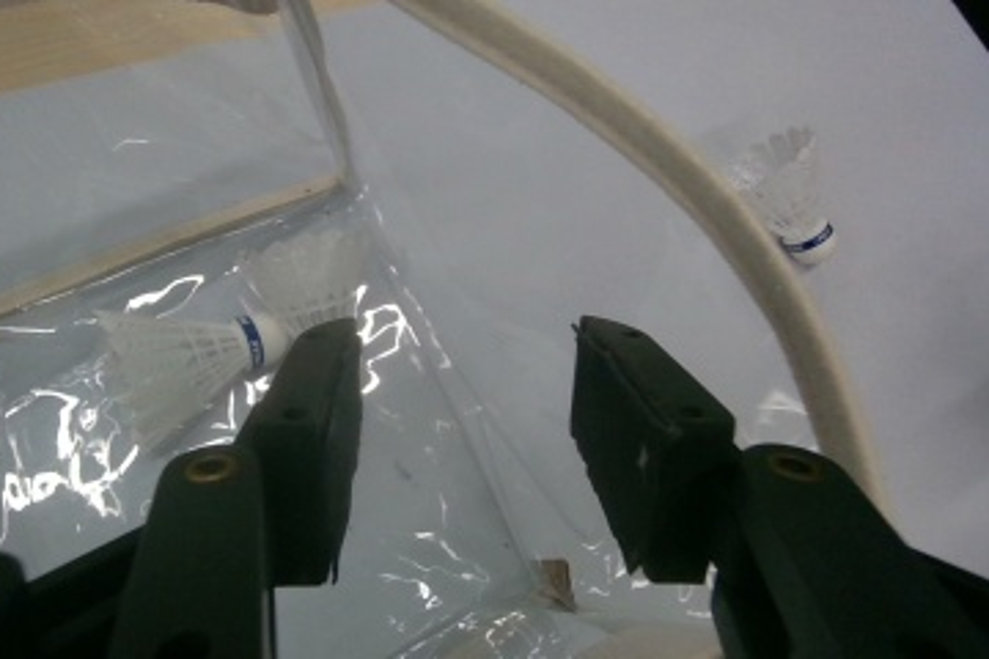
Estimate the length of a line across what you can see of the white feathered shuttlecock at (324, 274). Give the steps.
Actual size: about 5.9 cm
Endpoints: (261, 299), (366, 258)
Size in the image = sqrt((366 - 261)^2 + (299 - 258)^2) = 113 px
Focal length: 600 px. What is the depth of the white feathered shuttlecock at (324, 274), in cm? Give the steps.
Distance from the camera = focal length * actual size / size in the image = 600 * 5.9 / 113 = 31.3 cm
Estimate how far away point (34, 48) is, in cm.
31.2
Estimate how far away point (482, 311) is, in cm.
32.7
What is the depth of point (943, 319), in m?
0.389
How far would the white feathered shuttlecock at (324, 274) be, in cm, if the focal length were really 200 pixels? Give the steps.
Distance from the camera = focal length * actual size / size in the image = 200 * 5.9 / 113 = 10.4 cm
